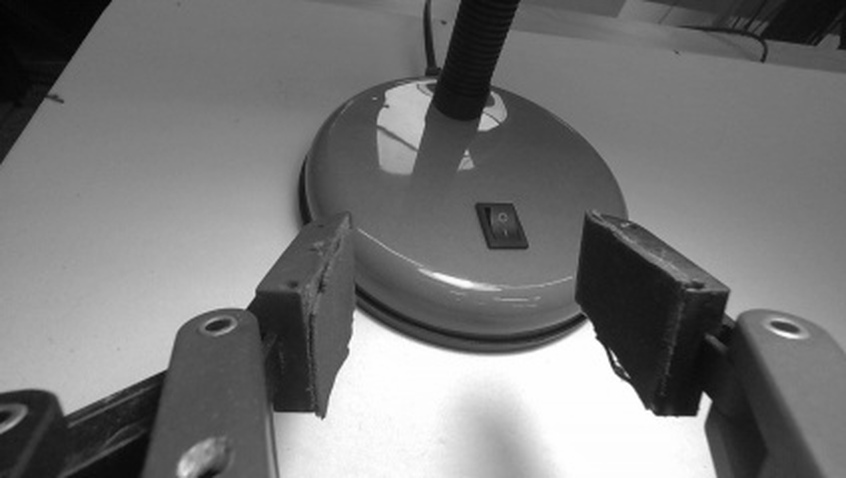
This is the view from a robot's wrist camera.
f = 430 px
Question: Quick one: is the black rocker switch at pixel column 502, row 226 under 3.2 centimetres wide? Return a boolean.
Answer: true

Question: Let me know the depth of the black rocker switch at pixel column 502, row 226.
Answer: Close to 15.8 centimetres.

